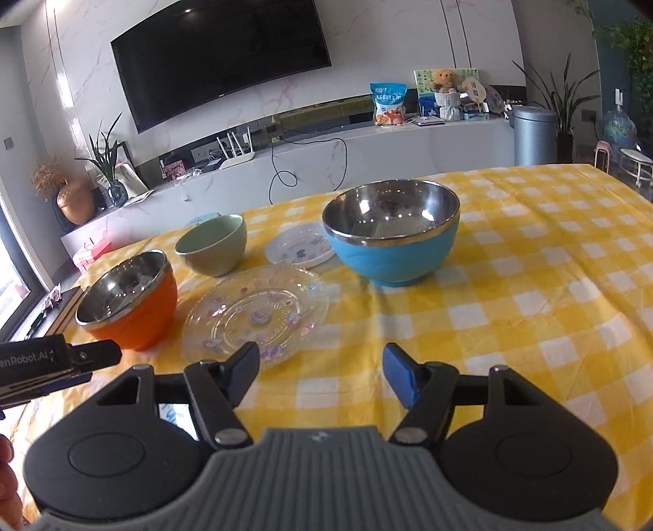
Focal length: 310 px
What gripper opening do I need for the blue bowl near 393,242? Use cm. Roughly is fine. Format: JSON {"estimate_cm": 11}
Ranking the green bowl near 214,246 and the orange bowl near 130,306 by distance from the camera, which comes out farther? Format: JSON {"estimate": "green bowl"}
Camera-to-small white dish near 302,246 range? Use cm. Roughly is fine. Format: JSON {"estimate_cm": 38}
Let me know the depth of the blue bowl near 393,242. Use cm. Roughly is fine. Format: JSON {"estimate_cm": 22}
